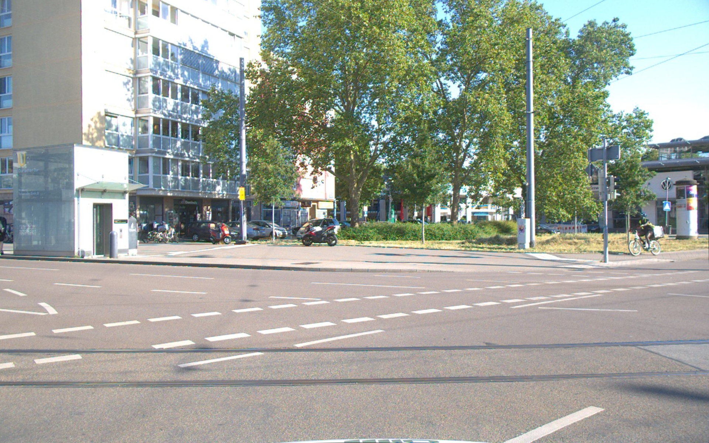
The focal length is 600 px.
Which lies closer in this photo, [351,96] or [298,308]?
[298,308]

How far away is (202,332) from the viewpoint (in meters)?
8.10

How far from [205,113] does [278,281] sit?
2821 cm

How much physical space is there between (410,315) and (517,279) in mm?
6314

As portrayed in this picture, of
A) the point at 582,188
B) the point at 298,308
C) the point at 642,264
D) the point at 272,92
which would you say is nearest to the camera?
the point at 298,308

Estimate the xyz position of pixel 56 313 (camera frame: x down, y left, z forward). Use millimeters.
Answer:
(1526, 5061, 9942)

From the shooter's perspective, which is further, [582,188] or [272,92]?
[582,188]

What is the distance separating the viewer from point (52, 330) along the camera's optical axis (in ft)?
27.6

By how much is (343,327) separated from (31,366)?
383cm

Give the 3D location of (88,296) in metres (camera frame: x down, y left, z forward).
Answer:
(1.48, 5.35, 11.73)

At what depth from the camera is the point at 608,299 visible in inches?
422

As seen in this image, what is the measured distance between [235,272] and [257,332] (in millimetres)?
9470

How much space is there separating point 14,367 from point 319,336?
3.46 metres

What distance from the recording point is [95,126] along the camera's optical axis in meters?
38.9

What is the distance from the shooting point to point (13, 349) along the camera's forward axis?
734 centimetres

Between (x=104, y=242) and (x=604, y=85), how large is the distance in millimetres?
41630

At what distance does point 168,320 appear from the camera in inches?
356

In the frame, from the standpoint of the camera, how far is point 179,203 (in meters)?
46.9

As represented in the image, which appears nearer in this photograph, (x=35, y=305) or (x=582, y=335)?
(x=582, y=335)

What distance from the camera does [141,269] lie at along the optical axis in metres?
18.7

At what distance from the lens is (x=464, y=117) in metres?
44.6

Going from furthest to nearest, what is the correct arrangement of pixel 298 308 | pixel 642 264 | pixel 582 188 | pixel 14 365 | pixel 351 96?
pixel 582 188
pixel 351 96
pixel 642 264
pixel 298 308
pixel 14 365

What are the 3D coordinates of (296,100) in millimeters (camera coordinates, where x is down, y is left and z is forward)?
(-7959, 4560, 42445)
